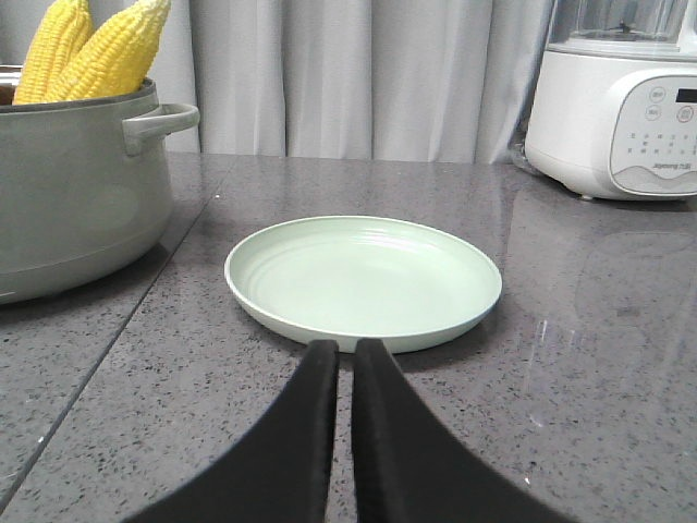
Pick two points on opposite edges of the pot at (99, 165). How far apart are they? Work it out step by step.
Actual size ~ 12.1 cm
Edges: (99, 98), (99, 277)
Size in the image = 277 - 98 = 179 px
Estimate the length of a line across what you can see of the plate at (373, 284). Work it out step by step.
Actual size ~ 18.4 cm
Edges: (226, 281), (501, 287)
Size in the image = sqrt((501 - 226)**2 + (287 - 281)**2) = 275 px
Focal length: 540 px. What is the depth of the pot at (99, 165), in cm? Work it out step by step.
Depth = focal length * actual size / size in the image = 540 * 12.1 / 179 = 36.5 cm
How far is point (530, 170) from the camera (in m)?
0.768
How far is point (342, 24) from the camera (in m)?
0.734
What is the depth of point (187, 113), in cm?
38.8
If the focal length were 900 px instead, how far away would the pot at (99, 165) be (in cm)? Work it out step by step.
Depth = focal length * actual size / size in the image = 900 * 12.1 / 179 = 60.8 cm
